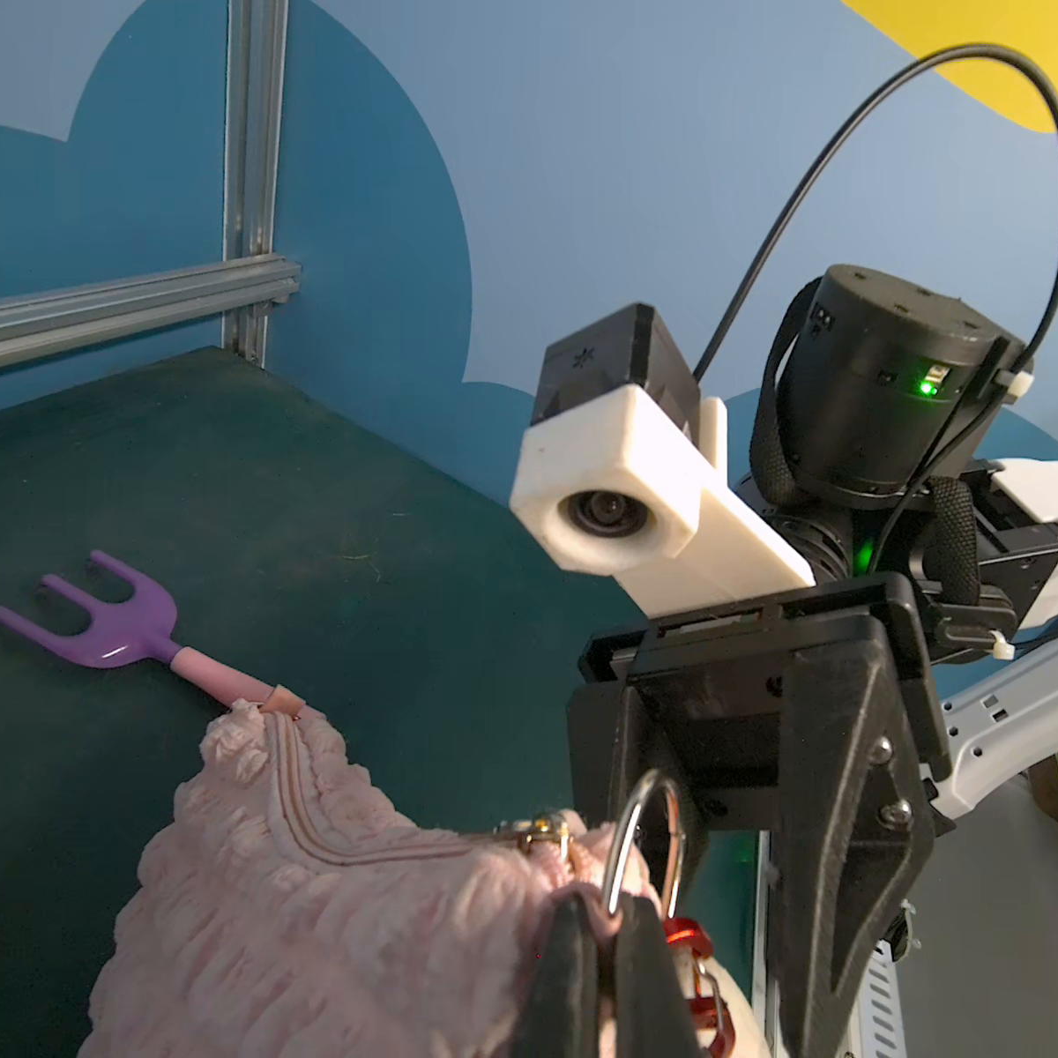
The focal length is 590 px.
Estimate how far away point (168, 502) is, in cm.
47.6
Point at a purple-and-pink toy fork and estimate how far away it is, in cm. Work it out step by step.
Position in the image: (129, 633)
Edge pixels: (41, 583), (261, 701)
Size in pixels = √((261 − 41)² + (701 − 583)²) = 250 px
Real size ≈ 15.8 cm
Distance from the camera = focal length × real size / size in pixels = 590 × 15.8 / 250 = 37.3 cm
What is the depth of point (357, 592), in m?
0.496
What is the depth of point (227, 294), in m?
0.574
